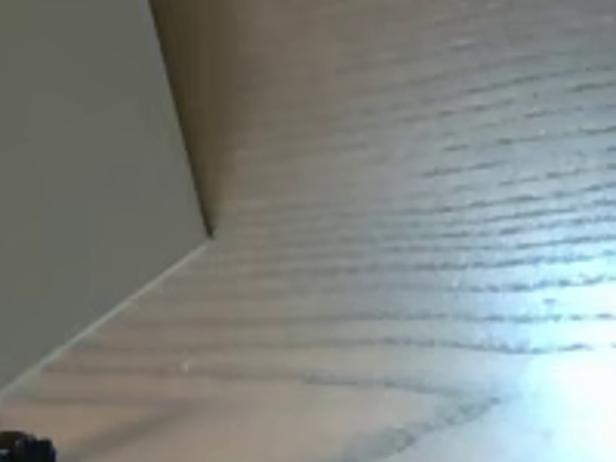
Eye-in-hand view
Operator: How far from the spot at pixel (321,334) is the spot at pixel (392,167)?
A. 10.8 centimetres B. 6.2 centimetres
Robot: B. 6.2 centimetres
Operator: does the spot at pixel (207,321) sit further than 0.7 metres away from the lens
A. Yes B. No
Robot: B. No
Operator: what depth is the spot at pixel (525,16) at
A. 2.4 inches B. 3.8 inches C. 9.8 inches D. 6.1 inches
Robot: C. 9.8 inches
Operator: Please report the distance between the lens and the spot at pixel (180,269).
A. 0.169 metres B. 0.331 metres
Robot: B. 0.331 metres
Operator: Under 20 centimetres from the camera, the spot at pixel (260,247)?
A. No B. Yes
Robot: A. No
